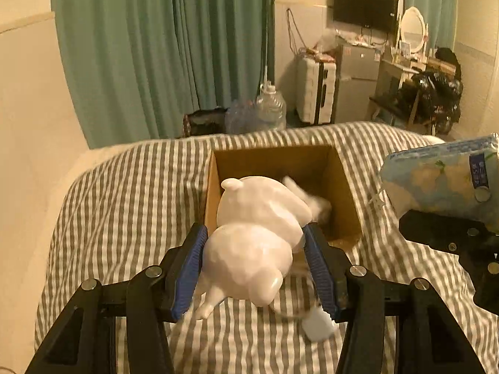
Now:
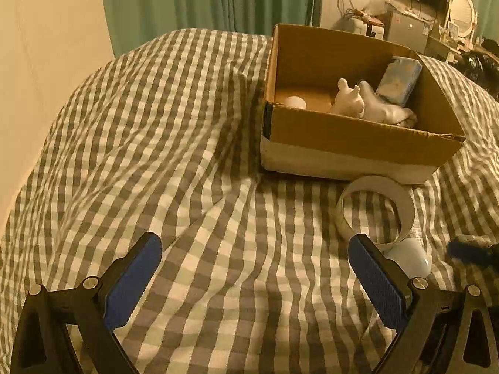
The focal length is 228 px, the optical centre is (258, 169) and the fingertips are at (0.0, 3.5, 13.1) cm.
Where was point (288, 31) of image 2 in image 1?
[222, 154]
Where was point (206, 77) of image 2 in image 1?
[167, 196]
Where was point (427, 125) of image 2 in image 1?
[339, 215]
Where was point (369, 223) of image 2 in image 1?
[292, 298]
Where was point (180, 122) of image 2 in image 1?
[154, 241]
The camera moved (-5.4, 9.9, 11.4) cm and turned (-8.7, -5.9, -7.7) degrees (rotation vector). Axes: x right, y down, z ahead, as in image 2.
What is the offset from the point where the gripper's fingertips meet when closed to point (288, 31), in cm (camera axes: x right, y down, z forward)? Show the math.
Same point in image 1: (222, 154)
Lens distortion: too large to triangulate
Depth by eye ≈ 26.4 cm
Right of the camera ≈ 4.1 cm
Down from the camera ≈ -18.6 cm
From the fingertips = (right, down, depth) - fingertips = (4.1, -18.6, 26.4) - (0.0, 3.5, 13.1) = (4.1, -22.1, 13.3) cm
Between the fingers? no
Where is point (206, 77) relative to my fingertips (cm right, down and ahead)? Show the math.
Same point in image 1: (167, 196)
Lens distortion: too large to triangulate
Depth by eye ≈ 30.0 cm
Right of the camera ≈ -7.4 cm
Down from the camera ≈ -13.0 cm
From the fingertips = (right, down, depth) - fingertips = (-7.4, -13.0, 30.0) - (0.0, 3.5, 13.1) = (-7.4, -16.5, 16.9) cm
Between the fingers? no
